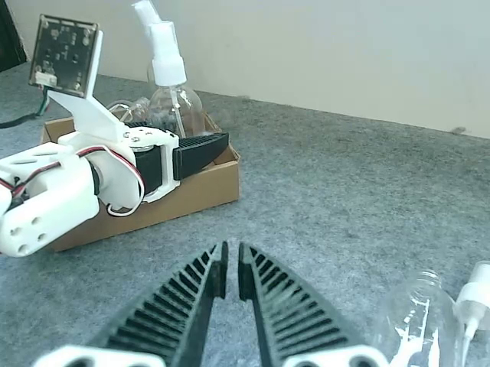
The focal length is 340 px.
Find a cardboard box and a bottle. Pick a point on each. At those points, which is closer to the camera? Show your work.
Cardboard box: at (211, 187), depth ≈ 28.4 cm
Bottle: at (417, 328), depth ≈ 20.6 cm
Compare the depths: 20.6 < 28.4
Answer: bottle
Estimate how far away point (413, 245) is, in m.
0.259
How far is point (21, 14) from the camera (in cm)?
59.0
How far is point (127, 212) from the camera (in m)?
0.233
